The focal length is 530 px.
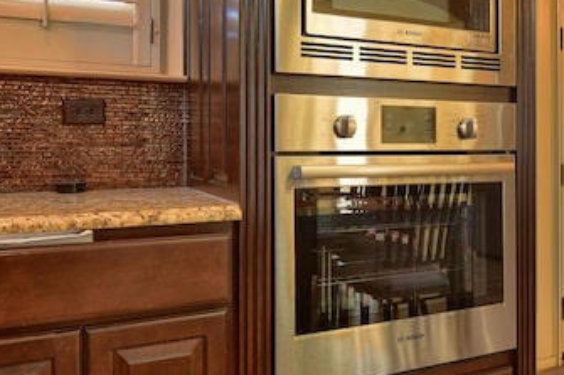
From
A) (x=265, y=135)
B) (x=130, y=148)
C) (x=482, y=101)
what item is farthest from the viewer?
(x=130, y=148)

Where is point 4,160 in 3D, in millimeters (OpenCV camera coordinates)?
(-748, -78, 1476)

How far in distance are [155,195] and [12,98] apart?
0.50m

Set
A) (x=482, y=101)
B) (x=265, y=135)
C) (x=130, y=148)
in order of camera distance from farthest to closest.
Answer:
(x=130, y=148), (x=482, y=101), (x=265, y=135)

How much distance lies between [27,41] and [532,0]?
1388 mm

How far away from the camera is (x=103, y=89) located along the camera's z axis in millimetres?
1557

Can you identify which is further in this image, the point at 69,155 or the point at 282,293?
the point at 69,155

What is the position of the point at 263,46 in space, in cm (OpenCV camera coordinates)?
(-4, -31, 113)

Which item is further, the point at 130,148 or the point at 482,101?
the point at 130,148

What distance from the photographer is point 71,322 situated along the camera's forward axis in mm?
1058

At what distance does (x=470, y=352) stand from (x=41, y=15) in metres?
1.45

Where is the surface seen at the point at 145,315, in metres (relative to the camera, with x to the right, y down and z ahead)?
(-0.27, 0.26, 1.11)

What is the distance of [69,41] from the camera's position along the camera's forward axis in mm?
1488

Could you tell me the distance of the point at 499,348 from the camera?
4.66 ft

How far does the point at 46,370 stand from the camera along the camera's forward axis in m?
1.05

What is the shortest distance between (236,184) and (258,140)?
11 cm

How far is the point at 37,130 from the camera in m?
1.50

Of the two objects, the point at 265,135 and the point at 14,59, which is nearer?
the point at 265,135

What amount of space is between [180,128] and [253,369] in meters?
0.77

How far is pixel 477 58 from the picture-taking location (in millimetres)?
1328

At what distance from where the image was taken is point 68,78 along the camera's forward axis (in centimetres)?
151

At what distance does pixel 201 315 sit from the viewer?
115 centimetres

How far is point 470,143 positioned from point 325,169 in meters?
0.42
